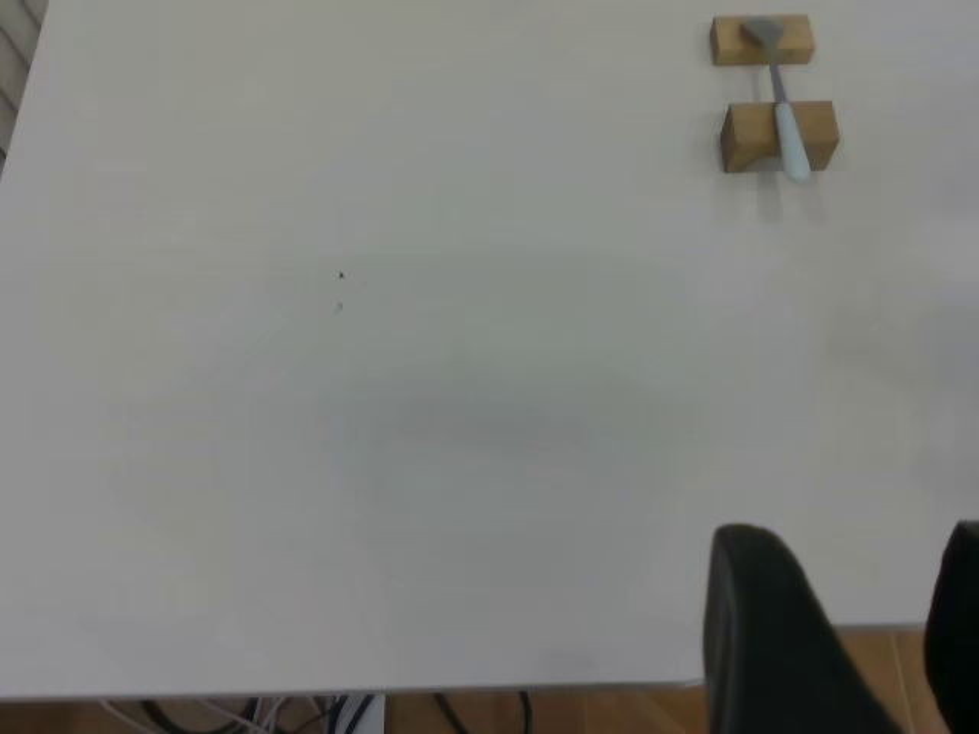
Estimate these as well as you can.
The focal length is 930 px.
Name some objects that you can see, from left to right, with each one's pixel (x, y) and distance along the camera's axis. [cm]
- wooden block: [731, 45]; 59.1 cm
- wooden block: [748, 133]; 53.9 cm
- small grey spatula: [768, 32]; 58.9 cm

